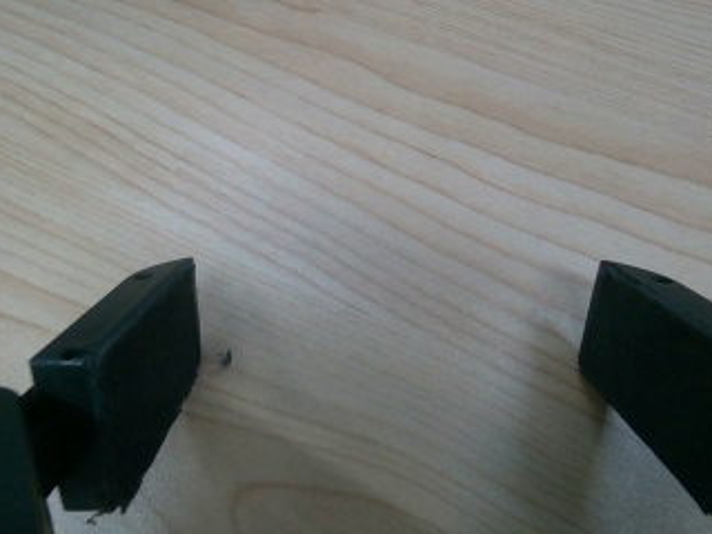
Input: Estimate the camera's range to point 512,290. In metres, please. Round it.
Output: 0.11
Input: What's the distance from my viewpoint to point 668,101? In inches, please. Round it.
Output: 5
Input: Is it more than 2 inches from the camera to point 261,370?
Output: Yes
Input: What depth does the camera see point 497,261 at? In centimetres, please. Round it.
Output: 11
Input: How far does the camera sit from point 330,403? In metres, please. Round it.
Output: 0.10
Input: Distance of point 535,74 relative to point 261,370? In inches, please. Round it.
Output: 5
